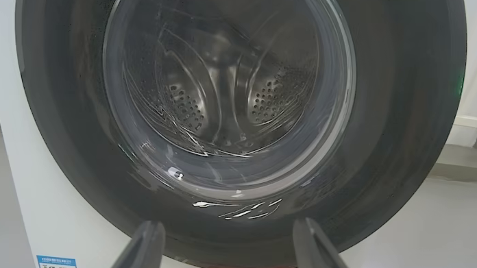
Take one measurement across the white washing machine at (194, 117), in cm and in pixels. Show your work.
Actual size ≈ 55.3 cm
Endpoints: (0, 117), (452, 117)
Size in pixels = 452 − 0 = 452 px
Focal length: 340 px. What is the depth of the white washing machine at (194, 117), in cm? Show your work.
Depth = focal length × actual size / size in pixels = 340 × 55.3 / 452 = 41.6 cm
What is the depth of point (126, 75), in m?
0.45
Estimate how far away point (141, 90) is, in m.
0.47
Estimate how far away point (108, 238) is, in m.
0.56
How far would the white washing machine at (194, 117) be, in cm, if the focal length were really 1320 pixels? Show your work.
Depth = focal length × actual size / size in pixels = 1320 × 55.3 / 452 = 161.5 cm
